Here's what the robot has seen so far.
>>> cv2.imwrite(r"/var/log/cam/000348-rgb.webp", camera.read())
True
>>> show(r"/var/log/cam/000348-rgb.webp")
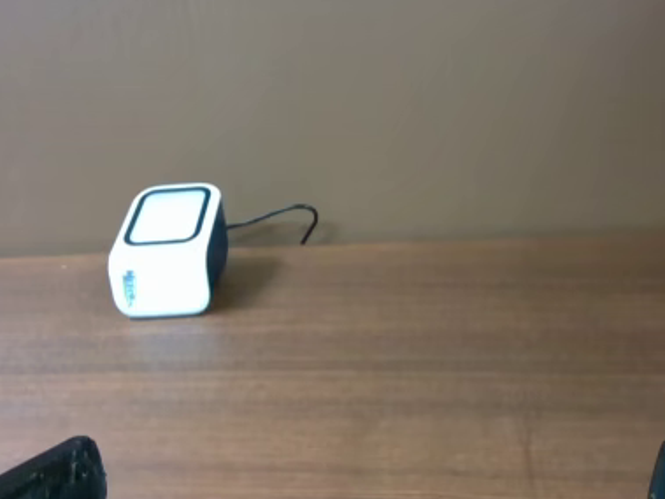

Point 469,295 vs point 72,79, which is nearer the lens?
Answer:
point 469,295
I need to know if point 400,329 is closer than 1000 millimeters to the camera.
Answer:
yes
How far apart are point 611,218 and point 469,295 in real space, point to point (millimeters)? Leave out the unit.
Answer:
219
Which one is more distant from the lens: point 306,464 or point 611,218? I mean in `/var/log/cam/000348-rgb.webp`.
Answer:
point 611,218
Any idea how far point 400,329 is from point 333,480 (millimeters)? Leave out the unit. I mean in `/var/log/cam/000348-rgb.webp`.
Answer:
164
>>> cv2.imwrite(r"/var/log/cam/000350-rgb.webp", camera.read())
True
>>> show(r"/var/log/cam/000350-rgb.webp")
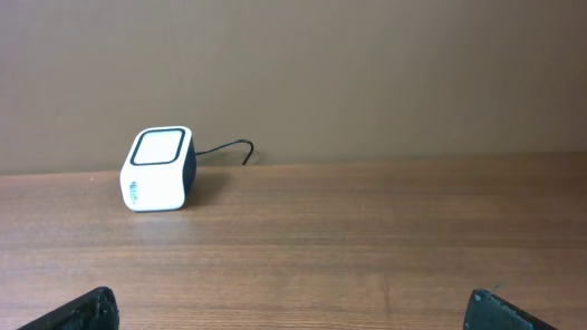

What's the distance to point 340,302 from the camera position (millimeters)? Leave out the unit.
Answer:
337
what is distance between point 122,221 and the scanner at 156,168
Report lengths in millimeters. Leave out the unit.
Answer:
86
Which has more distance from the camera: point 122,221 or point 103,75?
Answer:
point 103,75
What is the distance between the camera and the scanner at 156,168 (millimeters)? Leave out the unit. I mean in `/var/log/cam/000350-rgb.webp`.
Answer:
498
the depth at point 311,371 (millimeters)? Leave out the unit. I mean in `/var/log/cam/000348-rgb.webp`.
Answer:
429
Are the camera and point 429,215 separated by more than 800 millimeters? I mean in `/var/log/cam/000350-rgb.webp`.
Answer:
no
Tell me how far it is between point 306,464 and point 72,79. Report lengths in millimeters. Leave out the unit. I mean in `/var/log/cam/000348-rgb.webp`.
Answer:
479
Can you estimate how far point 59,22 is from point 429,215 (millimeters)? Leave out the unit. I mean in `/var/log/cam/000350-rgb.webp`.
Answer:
623
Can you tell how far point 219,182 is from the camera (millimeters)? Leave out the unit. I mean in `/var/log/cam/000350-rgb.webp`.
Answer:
583
